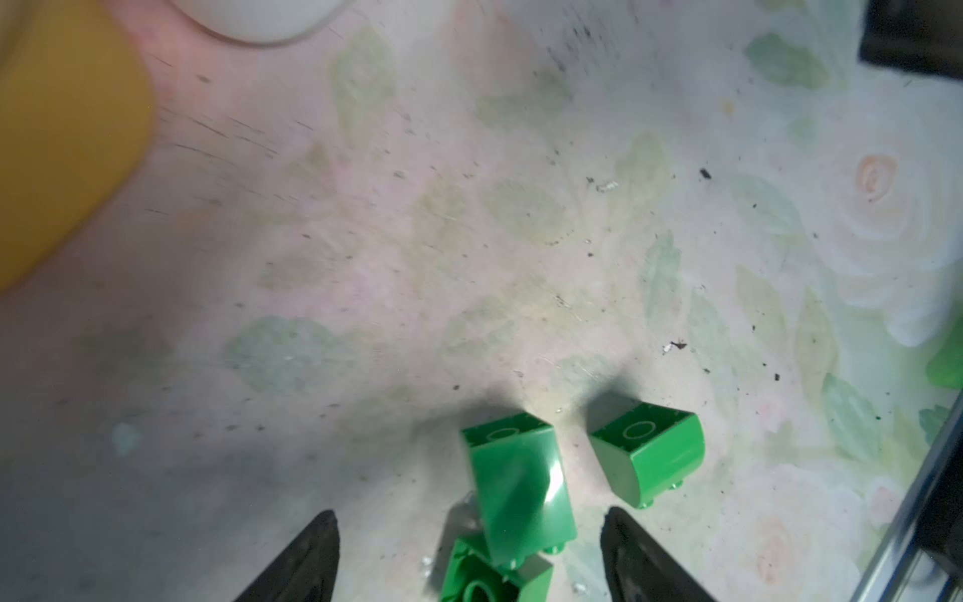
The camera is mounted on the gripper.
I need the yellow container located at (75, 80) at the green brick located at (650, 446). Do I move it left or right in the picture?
right

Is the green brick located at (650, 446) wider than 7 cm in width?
No

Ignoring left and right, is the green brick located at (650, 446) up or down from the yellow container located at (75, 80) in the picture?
down

